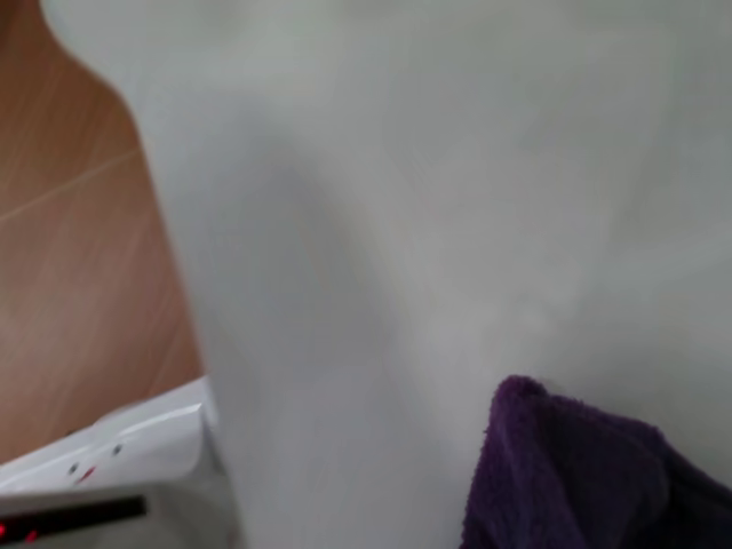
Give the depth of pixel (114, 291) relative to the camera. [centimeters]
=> approx. 27.7 cm
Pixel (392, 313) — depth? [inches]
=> approx. 9.1 in
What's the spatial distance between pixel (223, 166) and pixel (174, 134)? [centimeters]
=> approx. 2.6 cm
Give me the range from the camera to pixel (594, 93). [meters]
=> approx. 0.227 m
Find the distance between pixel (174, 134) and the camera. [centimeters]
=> approx. 26.9 cm
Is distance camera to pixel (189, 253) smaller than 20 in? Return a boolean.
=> true
